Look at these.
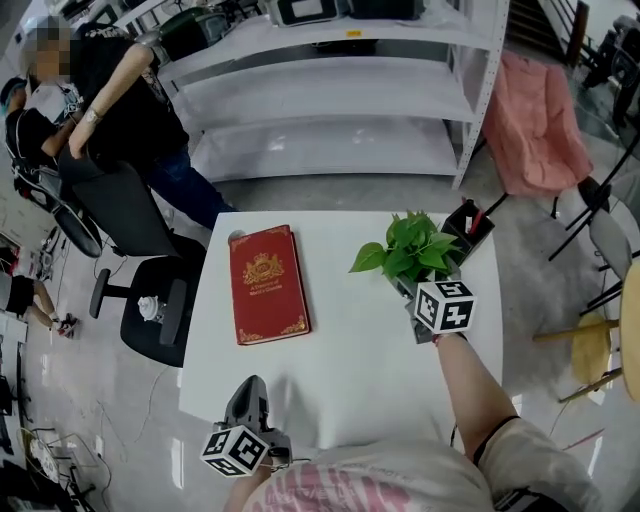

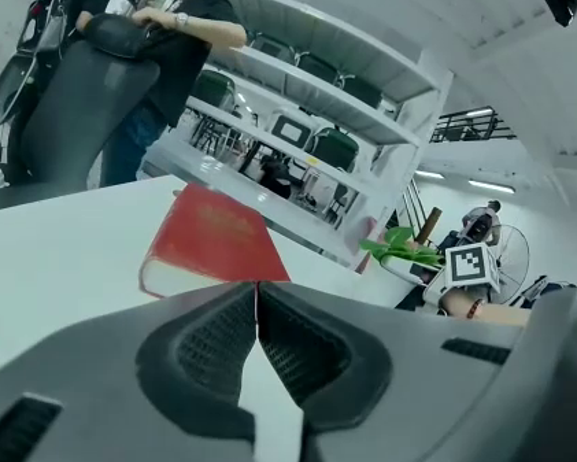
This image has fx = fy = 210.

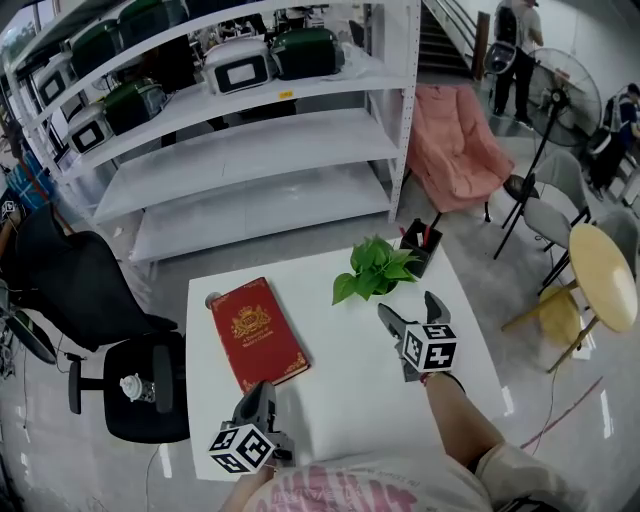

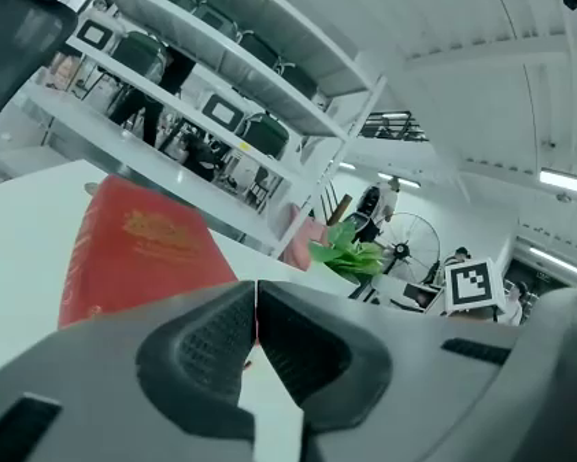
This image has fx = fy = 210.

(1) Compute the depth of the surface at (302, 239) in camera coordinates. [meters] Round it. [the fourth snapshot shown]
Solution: 1.96 m
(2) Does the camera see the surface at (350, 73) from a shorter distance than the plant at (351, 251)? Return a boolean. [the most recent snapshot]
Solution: False
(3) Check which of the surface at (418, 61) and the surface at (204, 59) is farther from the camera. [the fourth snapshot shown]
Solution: The surface at (418, 61)
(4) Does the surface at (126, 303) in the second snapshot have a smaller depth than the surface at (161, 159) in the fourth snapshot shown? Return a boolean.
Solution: True
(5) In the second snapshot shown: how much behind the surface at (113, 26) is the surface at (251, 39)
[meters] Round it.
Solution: 0.70 m
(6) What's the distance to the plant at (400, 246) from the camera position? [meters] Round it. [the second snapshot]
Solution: 0.41 m
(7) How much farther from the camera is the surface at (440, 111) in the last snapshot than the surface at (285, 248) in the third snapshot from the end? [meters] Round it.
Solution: 1.80 m
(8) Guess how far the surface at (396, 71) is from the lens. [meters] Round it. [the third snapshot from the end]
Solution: 1.16 m
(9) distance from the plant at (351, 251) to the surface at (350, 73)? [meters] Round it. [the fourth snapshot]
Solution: 1.43 m
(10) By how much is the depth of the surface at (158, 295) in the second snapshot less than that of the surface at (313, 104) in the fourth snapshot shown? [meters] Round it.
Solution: 0.92 m
